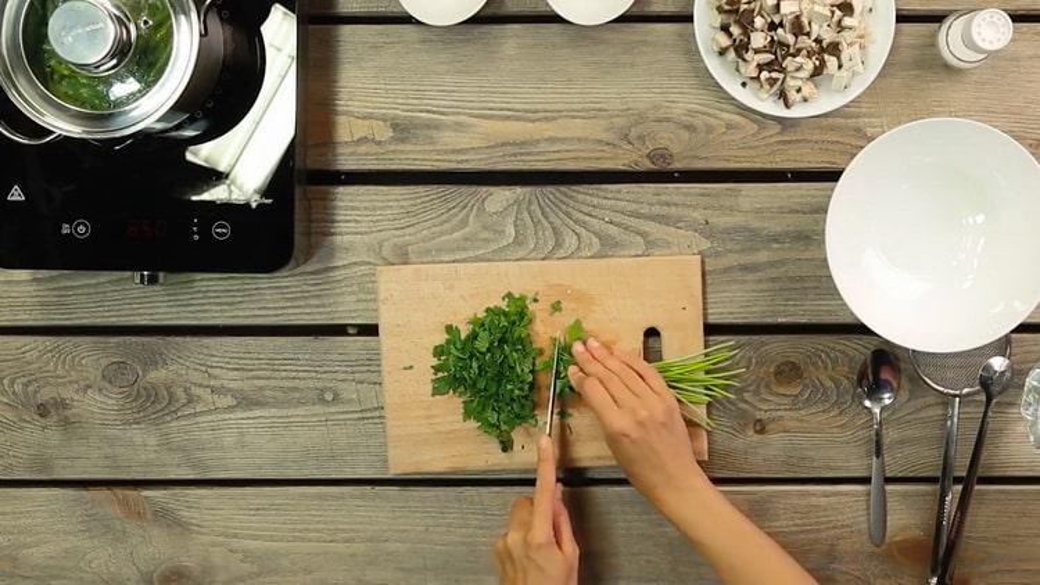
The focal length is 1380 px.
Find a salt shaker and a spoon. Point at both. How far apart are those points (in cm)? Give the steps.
Salt shaker: at (974, 36), depth ≈ 122.2 cm
Spoon: at (877, 399), depth ≈ 127.1 cm
Offset in the image plane ≈ 33.4 cm
Depth offset = 127.1 - 122.2 = 4.9 cm
Straight-line distance = √(offset in the image plane² + depth offset²) = √(33.4² + 4.9²) = 33.8 cm
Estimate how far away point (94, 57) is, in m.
1.091
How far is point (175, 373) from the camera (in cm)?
129.9
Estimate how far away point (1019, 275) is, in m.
1.238
